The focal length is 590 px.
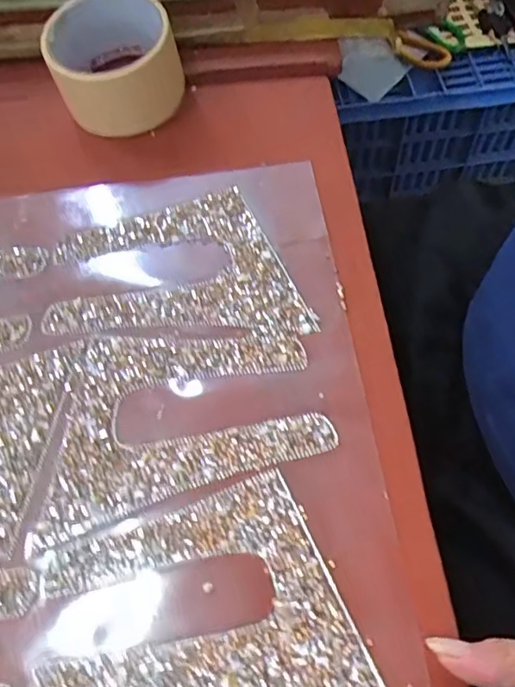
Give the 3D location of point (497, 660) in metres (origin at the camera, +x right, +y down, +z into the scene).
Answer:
(0.100, 0.133, 0.247)

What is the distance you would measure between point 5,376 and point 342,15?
1.159 feet

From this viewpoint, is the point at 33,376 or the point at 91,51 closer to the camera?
the point at 33,376

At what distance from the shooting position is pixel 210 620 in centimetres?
28.3

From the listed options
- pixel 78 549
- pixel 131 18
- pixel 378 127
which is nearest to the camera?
pixel 78 549

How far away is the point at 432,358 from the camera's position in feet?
1.450

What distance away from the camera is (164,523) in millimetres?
303

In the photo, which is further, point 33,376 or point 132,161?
point 132,161

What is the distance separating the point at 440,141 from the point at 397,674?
0.807 m

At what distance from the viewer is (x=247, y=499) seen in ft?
1.006

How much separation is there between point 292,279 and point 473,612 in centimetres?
23.1

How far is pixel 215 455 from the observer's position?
0.318 meters

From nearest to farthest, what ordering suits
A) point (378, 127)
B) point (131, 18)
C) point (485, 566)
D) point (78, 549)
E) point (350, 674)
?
point (350, 674), point (78, 549), point (485, 566), point (131, 18), point (378, 127)

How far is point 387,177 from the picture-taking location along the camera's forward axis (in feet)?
3.119

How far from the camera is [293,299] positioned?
357mm

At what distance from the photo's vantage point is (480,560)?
1.243 feet

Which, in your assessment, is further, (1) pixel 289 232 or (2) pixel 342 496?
(1) pixel 289 232

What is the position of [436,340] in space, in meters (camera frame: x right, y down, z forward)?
(0.134, -0.002, 0.443)

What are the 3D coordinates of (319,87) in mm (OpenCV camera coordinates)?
(47, -192, 443)

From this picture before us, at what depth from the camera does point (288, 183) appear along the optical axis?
39.9cm

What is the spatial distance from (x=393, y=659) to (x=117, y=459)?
167 millimetres

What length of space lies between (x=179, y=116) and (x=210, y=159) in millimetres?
58

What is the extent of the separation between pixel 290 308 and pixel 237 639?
179 millimetres
